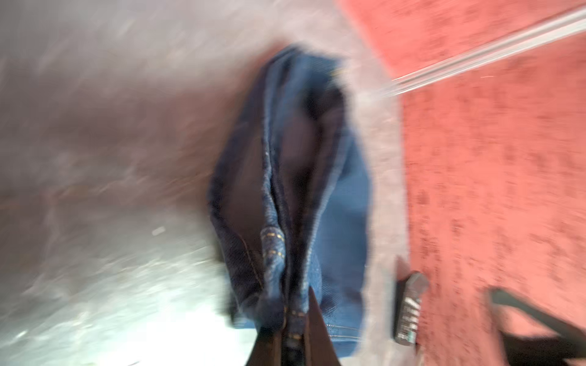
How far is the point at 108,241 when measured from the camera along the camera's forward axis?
0.378 ft

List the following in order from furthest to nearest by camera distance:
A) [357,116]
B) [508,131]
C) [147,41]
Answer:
[508,131] → [357,116] → [147,41]

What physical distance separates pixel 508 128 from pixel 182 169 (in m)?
0.711

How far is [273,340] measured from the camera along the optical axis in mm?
65

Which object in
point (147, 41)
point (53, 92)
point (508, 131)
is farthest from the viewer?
point (508, 131)

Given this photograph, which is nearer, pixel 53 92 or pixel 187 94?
pixel 53 92

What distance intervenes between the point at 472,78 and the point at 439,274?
50.7 cm

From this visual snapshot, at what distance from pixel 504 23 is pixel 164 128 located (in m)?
0.696

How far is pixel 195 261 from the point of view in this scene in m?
0.149

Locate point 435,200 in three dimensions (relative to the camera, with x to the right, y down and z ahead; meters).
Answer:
(0.414, 0.050, 0.589)

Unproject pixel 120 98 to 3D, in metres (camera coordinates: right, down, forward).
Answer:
(-0.102, -0.047, 0.124)

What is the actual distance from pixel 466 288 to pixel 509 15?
59.2 cm

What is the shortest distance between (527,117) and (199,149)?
711 mm

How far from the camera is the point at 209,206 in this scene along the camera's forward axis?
156 millimetres

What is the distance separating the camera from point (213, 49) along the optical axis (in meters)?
0.172

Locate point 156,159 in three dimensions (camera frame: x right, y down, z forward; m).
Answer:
(-0.089, -0.014, 0.135)

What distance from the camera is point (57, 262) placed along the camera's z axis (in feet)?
0.331

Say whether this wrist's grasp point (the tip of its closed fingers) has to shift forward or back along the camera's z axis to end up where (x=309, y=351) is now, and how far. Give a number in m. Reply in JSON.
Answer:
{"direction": "back", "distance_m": 0.032}

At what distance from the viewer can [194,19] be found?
0.530ft

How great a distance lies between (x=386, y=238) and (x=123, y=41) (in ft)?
1.601

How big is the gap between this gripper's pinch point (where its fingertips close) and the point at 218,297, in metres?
0.092

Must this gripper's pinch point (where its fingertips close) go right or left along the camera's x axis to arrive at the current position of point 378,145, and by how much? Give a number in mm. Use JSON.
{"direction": "right", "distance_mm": 192}

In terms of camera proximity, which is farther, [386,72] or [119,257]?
[386,72]

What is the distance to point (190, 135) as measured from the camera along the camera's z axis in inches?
6.02

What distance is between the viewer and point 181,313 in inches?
5.50

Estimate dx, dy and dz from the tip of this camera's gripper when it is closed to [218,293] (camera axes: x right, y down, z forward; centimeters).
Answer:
(-5.6, 3.0, 6.6)

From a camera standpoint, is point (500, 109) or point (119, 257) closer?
point (119, 257)
